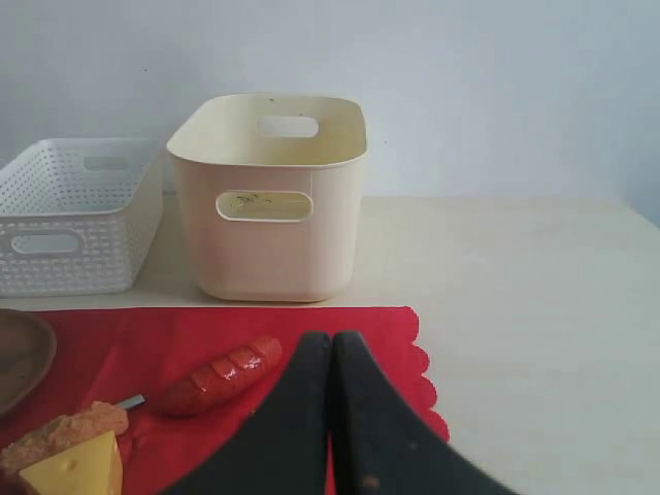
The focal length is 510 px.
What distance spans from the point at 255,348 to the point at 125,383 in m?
0.099

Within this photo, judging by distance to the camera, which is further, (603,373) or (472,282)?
(472,282)

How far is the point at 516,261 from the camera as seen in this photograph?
561mm

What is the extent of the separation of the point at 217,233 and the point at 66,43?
363 millimetres

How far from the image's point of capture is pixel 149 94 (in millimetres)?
647

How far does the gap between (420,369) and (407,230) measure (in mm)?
243

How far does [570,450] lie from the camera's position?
0.347 metres

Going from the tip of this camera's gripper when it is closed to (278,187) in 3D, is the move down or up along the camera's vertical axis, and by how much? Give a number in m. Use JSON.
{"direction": "up", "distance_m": 0.066}

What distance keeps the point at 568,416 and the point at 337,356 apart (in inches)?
13.38

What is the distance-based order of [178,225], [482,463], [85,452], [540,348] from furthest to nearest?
[178,225] > [540,348] > [482,463] > [85,452]

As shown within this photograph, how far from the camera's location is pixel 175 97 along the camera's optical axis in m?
0.649

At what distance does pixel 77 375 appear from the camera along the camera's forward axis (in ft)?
1.261

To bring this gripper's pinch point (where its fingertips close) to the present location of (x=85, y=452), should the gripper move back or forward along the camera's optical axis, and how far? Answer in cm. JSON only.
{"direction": "forward", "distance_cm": 17.3}

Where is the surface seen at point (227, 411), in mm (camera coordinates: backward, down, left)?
(-359, 130, 71)

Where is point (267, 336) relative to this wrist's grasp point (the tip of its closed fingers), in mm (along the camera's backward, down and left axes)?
(-284, 53, 49)

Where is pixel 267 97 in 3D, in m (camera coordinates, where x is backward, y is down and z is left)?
(-0.620, -0.158, 0.073)

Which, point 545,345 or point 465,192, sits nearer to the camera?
point 545,345

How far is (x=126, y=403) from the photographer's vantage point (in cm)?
36.1

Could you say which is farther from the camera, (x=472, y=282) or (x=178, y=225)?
(x=178, y=225)

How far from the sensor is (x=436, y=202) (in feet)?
2.273

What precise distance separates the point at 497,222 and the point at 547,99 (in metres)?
0.167

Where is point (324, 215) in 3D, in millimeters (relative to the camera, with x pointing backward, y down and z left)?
(-429, -10, 3)

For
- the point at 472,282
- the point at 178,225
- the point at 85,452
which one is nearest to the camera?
the point at 85,452

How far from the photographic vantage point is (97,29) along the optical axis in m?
0.610

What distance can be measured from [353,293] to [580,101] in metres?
0.400

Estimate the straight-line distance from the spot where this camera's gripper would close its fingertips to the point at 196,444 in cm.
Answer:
25.7

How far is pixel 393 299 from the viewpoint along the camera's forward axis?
493 millimetres
